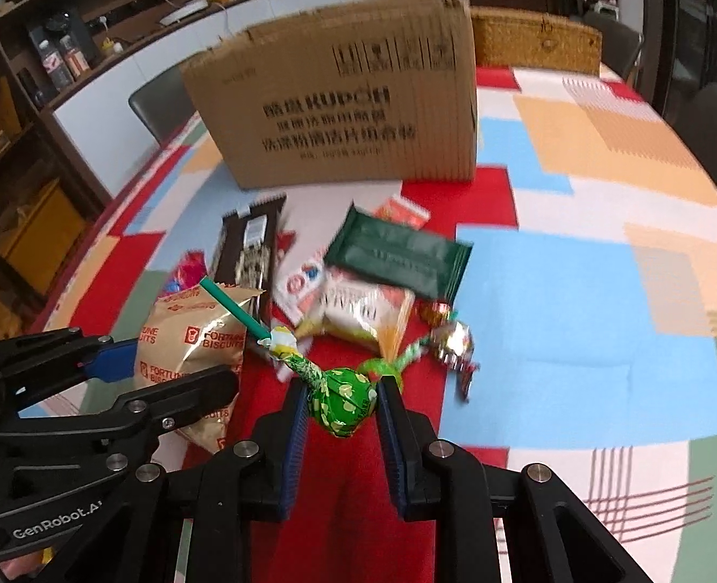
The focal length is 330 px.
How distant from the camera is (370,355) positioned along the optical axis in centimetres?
19.4

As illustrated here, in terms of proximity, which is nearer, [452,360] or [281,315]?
[452,360]

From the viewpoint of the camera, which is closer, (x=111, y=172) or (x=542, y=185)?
(x=542, y=185)

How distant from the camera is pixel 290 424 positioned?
89 millimetres

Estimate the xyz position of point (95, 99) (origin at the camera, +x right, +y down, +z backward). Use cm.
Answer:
(-83.0, -62.7, -67.2)

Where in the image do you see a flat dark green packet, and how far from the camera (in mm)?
(397,260), 212 mm

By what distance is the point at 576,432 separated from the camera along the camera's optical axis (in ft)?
0.462

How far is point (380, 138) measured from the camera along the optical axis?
24.3cm

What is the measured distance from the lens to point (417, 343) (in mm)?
184

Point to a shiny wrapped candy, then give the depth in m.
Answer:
[453, 344], 0.174 m

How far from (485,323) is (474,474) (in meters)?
0.136

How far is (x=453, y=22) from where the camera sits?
150 mm

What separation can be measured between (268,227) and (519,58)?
0.518 metres

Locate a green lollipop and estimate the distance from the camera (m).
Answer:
(340, 400), 0.109 m

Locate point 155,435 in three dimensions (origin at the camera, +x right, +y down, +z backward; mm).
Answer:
(-67, 48, -88)

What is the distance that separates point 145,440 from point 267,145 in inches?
10.07

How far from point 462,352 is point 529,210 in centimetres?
14.1

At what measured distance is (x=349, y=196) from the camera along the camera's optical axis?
0.282 m

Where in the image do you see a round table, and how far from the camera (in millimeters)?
[580,336], 171 millimeters

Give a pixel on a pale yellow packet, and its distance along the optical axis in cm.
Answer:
[359, 311], 18.2 cm

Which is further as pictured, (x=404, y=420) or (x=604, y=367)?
(x=604, y=367)

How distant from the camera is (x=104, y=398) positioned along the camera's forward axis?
21.1 centimetres
